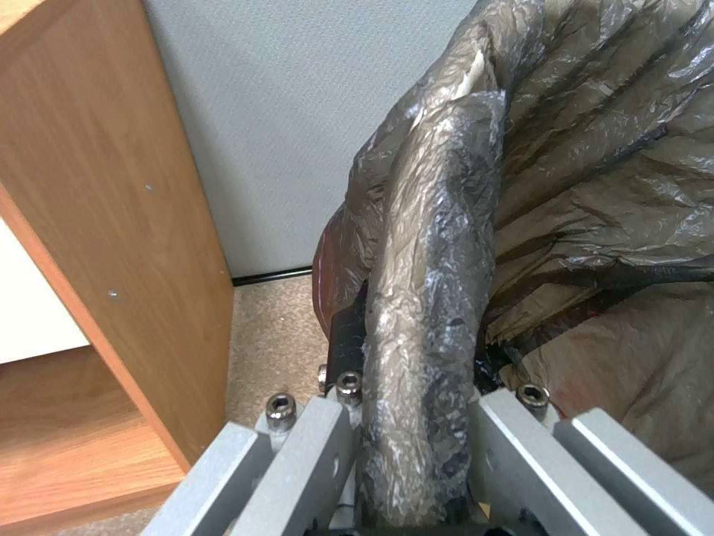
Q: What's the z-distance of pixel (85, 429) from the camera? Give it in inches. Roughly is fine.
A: 17
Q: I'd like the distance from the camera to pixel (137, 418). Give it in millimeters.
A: 438
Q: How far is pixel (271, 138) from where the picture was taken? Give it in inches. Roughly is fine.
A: 19
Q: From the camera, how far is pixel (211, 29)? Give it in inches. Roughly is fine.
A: 16
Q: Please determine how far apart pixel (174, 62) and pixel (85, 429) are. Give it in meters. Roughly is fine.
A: 0.34
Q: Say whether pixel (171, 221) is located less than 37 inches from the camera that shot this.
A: Yes.
